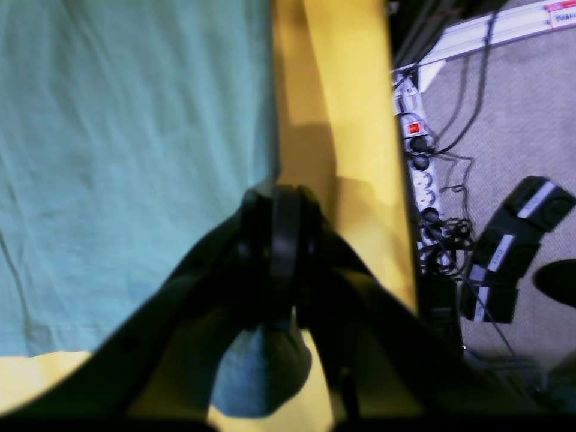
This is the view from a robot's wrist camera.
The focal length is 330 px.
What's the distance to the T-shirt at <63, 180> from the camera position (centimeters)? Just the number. 19.0
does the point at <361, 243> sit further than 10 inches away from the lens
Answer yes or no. no
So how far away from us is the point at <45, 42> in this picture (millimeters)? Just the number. 171
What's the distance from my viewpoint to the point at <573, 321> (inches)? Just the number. 33.0
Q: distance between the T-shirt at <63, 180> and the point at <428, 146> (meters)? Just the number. 0.761
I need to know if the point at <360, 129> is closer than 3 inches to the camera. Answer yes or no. no
